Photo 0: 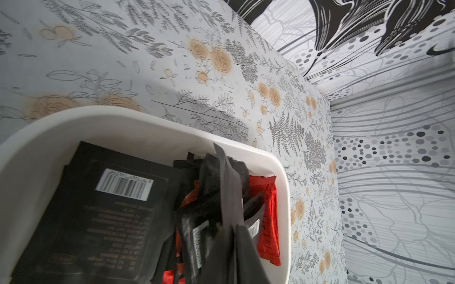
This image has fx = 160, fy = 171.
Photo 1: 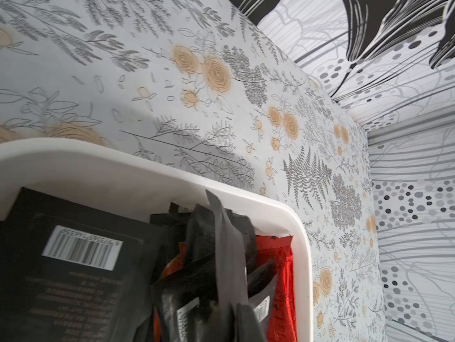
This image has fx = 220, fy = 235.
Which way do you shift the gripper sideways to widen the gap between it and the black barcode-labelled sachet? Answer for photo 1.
right
